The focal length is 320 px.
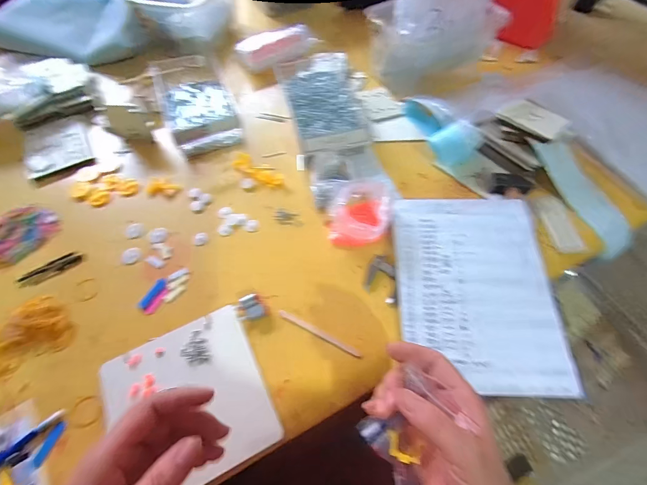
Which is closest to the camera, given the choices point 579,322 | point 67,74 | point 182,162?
point 182,162

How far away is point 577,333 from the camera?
73.8 centimetres

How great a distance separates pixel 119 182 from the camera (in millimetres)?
565

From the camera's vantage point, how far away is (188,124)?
62.4 cm

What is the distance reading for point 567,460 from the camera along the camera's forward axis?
2.207 ft

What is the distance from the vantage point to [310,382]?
0.392 meters

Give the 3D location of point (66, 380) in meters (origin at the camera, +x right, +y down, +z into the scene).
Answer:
(-0.333, 0.179, 0.411)

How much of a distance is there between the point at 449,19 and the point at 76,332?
787 mm

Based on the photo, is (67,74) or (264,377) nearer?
(264,377)

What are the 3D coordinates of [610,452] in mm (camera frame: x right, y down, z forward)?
(573, 419, 633)

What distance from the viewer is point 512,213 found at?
19.27 inches

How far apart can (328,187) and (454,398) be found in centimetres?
34.2

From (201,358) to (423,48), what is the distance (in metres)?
0.670

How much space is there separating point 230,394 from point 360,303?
0.200 m

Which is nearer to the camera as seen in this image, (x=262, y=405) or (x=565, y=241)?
(x=262, y=405)

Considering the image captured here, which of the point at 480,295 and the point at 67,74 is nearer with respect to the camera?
the point at 480,295

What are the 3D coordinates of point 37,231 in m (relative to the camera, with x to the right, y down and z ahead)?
(-0.462, -0.017, 0.513)

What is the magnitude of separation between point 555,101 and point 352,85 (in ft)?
1.419

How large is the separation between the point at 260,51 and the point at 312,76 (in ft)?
0.522

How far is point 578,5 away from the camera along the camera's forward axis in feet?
2.890

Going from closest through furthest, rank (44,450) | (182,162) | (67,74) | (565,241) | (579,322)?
1. (44,450)
2. (565,241)
3. (182,162)
4. (67,74)
5. (579,322)

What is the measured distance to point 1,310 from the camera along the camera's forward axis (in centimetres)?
44.6

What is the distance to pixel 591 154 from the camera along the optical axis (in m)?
0.558
